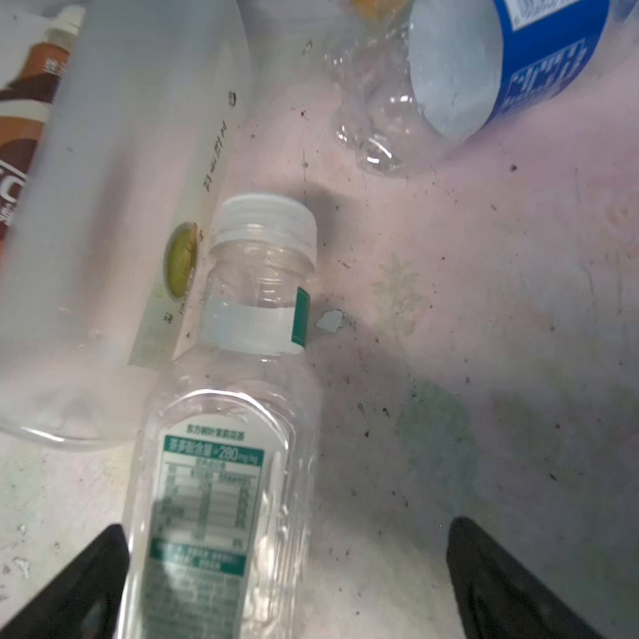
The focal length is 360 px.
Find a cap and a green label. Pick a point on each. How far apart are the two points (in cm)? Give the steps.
Cap: pixel (270, 218), depth ≈ 12.8 cm
Green label: pixel (301, 294), depth ≈ 12.7 cm
Difference across the image ≈ 2.8 cm
Depth difference = 12.8 - 12.7 = 0.1 cm
Distance = √(difference across the image² + depth difference²) = √(2.8² + 0.1²) = 2.8 cm
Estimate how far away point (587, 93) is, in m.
0.167
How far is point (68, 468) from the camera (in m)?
0.167
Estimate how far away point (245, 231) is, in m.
0.127
